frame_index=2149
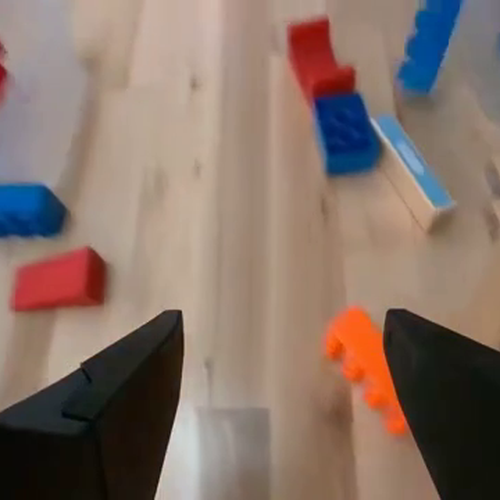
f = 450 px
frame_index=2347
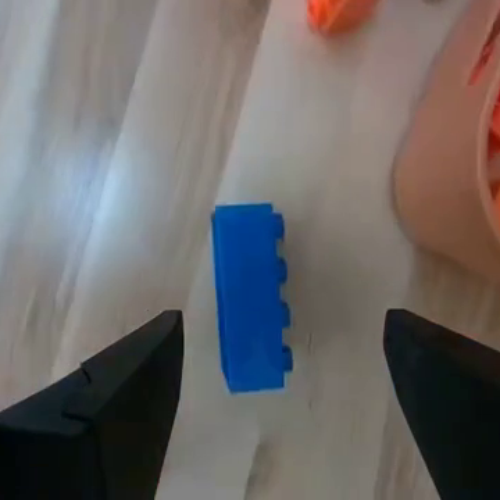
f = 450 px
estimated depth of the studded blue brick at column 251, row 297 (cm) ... 16
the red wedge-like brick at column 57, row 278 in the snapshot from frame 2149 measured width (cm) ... 3
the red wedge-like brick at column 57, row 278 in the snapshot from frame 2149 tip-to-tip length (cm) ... 6
